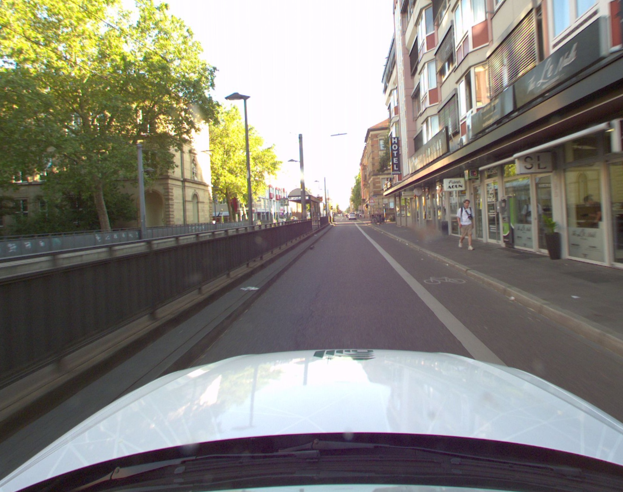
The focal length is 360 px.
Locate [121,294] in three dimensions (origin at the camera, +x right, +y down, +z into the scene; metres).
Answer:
(-1.99, 0.49, 4.07)

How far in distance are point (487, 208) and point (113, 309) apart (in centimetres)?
1300

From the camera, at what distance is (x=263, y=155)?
191 ft

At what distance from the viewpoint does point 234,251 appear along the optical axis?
784cm

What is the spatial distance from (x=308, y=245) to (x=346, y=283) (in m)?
8.80

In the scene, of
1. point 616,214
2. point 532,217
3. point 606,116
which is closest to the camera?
point 606,116

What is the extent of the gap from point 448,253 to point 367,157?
6801 cm

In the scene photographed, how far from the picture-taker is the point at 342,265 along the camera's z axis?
10.9 meters

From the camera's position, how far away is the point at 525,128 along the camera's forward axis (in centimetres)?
807

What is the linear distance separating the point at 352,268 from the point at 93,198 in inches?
1320

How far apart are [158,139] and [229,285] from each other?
2867 centimetres

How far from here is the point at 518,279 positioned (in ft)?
23.1

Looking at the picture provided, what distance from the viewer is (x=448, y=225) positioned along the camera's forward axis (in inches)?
731

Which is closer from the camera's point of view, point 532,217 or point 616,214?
point 616,214

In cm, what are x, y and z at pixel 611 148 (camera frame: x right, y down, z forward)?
(484, -154, 541)

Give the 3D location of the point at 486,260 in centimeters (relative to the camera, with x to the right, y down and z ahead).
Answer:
(478, 39, 966)

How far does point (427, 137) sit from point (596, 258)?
1411cm

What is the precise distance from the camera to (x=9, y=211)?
36333mm

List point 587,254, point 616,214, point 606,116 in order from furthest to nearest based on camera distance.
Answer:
1. point 587,254
2. point 616,214
3. point 606,116

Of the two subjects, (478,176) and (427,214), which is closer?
(478,176)

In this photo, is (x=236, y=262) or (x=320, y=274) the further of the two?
(x=320, y=274)

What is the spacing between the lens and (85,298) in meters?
3.52

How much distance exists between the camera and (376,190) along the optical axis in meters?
67.1
